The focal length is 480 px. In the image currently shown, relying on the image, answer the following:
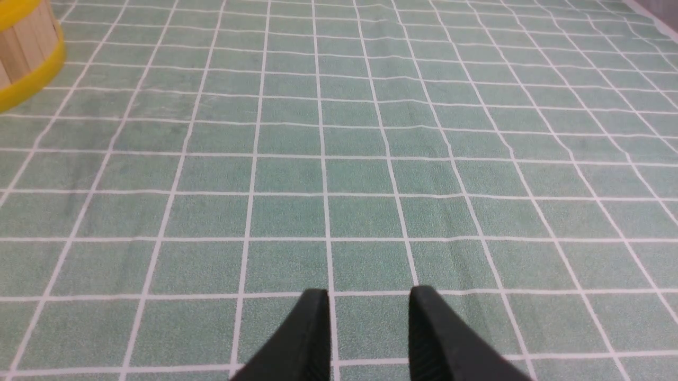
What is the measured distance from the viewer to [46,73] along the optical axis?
1.251ft

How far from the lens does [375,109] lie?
40.3 centimetres

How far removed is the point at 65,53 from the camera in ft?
1.383

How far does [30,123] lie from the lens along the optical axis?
346 mm

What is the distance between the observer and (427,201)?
0.325 m

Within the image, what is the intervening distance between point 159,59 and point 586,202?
369mm

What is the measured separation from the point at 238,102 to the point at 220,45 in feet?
0.335

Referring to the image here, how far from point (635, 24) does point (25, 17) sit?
63.8 cm

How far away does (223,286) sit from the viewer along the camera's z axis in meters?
0.261

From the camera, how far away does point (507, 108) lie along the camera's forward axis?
16.56 inches

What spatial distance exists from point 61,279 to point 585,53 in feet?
1.705

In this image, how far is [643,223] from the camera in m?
0.326

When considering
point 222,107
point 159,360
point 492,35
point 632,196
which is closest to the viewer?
point 159,360

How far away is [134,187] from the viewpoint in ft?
1.014

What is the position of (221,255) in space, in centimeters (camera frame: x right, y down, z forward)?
(-7.3, 3.2, 27.5)

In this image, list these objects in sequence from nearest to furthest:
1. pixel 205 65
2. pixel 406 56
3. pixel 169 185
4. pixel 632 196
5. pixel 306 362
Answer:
pixel 306 362, pixel 169 185, pixel 632 196, pixel 205 65, pixel 406 56

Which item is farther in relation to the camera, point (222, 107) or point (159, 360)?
point (222, 107)

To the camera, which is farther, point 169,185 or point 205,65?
point 205,65

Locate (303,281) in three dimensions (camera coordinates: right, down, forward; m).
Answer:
(-0.026, 0.046, 0.268)

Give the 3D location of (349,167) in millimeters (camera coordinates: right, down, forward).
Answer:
(0, -23, 344)

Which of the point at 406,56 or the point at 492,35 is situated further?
the point at 492,35

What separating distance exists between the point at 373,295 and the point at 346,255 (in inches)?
1.24
